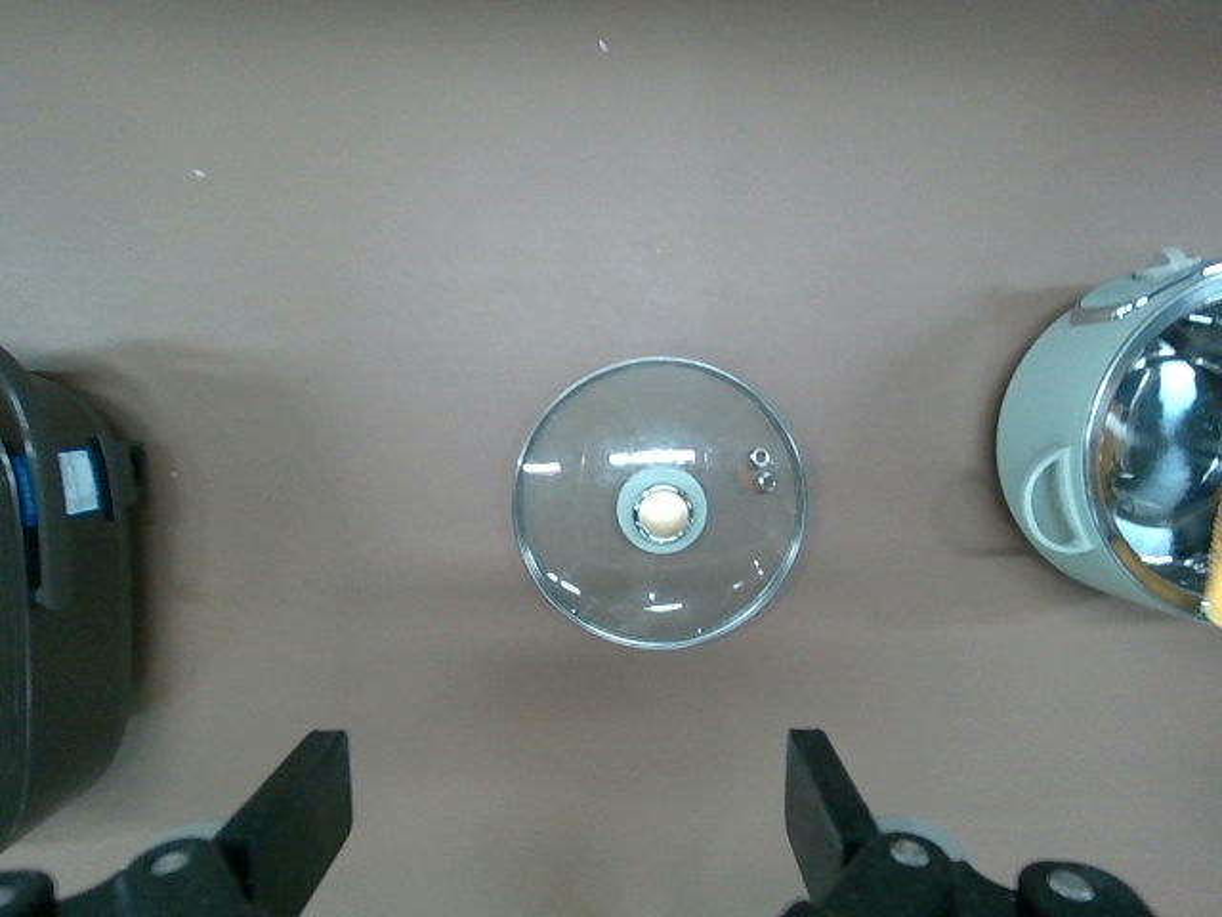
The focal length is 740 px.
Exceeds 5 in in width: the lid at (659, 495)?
Yep.

